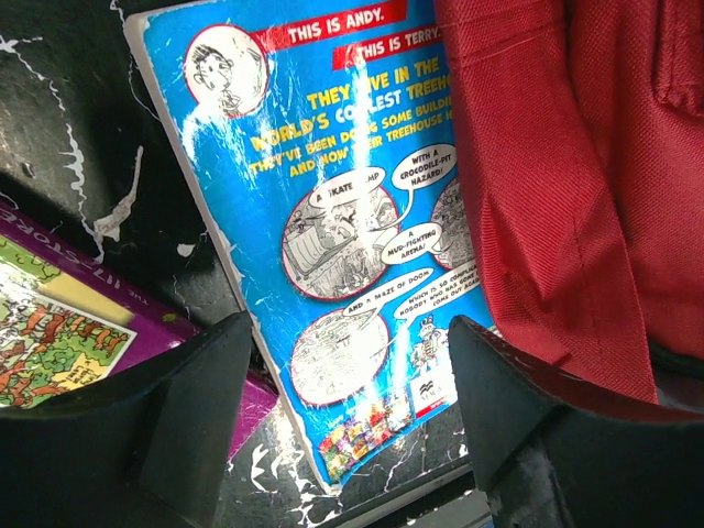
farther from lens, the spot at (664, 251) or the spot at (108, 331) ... The spot at (664, 251).
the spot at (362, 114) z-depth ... 13.7 cm.
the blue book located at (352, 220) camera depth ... 15.4 cm.
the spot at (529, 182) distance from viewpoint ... 14.6 cm.
